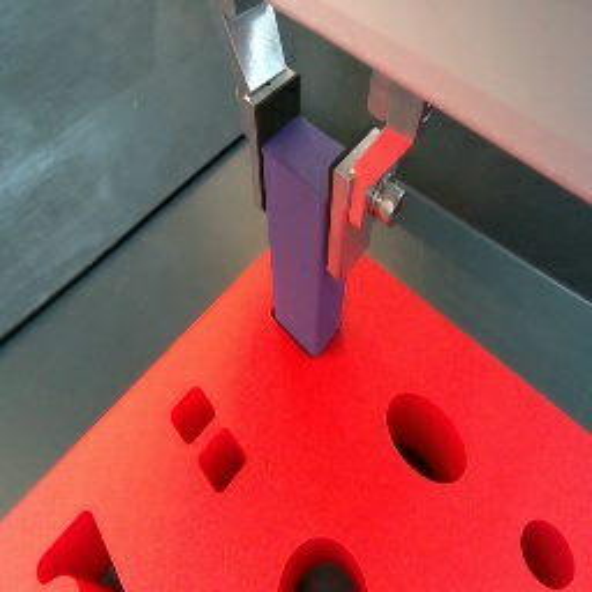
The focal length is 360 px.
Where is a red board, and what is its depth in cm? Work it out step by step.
Location: (361, 472)
Edges: (98, 424), (574, 424)
Size in pixels = 574 - 98 = 476 px
True size ~ 22.3 cm
Depth = focal length * true size / size in pixels = 360 * 22.3 / 476 = 16.9 cm
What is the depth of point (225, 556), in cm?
14.6
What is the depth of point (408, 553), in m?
0.140
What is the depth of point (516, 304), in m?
0.245
